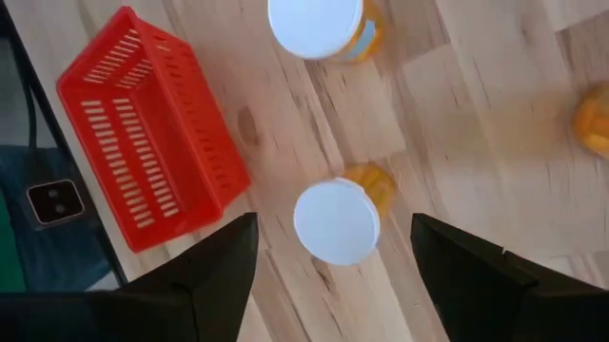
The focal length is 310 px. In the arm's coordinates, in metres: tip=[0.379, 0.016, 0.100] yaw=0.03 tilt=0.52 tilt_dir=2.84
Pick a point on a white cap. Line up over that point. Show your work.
White cap: pixel (337, 222)
Going straight down, the gripper lands at: (403, 172)
Error right in the image ≈ -0.019 m
Error up in the image ≈ -0.016 m
Image right, in the arm's axes = (cos(yaw), sin(yaw)) = (cos(0.03), sin(0.03)) = (1.000, 0.030)
Image up, in the arm's axes = (-sin(yaw), cos(yaw)) = (-0.030, 1.000)
Move = error right × image right + error up × image up = -0.019 × (1.000, 0.030) + (-0.016) × (-0.030, 1.000) = (-0.019, -0.017) m
Target = tip + move = (0.379, 0.016) + (-0.019, -0.017) = (0.360, -0.001) m
Distance to move = √((-0.019)² + (-0.017)²) = 0.025 m
Lined up already (within 0.02 m)? 0.025 ≥ 0.02, so no
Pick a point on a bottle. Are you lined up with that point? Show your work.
Bottle: pixel (591, 123)
Going straight down, the gripper lands at: (403, 172)
Error right in the image ≈ 0.089 m
Error up in the image ≈ 0.034 m
Image right, in the arm's axes = (cos(yaw), sin(yaw)) = (cos(0.03), sin(0.03)) = (1.000, 0.030)
Image up, in the arm's axes = (-sin(yaw), cos(yaw)) = (-0.030, 1.000)
Move = error right × image right + error up × image up = 0.089 × (1.000, 0.030) + 0.034 × (-0.030, 1.000) = (0.088, 0.037) m
Target = tip + move = (0.379, 0.016) + (0.088, 0.037) = (0.467, 0.053) m
Distance to move = √(0.088² + 0.037²) = 0.095 m
Lined up (within 0.02 m)? 0.095 ≥ 0.02, so no
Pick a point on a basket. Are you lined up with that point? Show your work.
Basket: pixel (145, 115)
Going straight down, the gripper lands at: (403, 172)
Error right in the image ≈ -0.233 m
Error up in the image ≈ 0.033 m
Image right, in the arm's axes = (cos(yaw), sin(yaw)) = (cos(0.03), sin(0.03)) = (1.000, 0.030)
Image up, in the arm's axes = (-sin(yaw), cos(yaw)) = (-0.030, 1.000)
Move = error right × image right + error up × image up = -0.233 × (1.000, 0.030) + 0.033 × (-0.030, 1.000) = (-0.234, 0.026) m
Target = tip + move = (0.379, 0.016) + (-0.234, 0.026) = (0.145, 0.042) m
Distance to move = √((-0.234)² + 0.026²) = 0.235 m
Lined up (within 0.02 m)? 0.235 ≥ 0.02, so no
